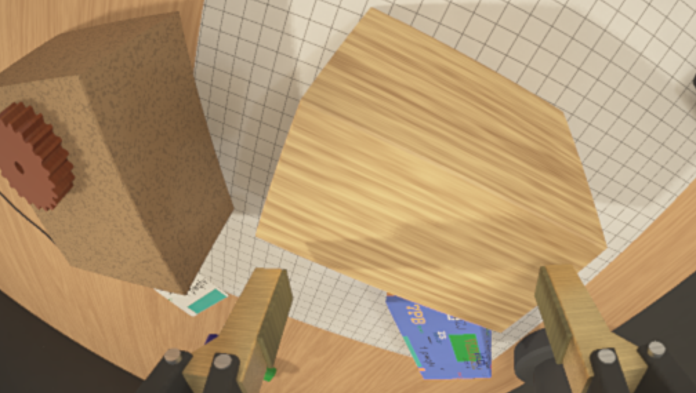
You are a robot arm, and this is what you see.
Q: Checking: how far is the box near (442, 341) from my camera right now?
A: 10.1 inches.
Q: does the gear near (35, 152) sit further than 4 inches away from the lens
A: Yes.
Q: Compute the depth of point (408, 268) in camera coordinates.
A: 5.5 inches.
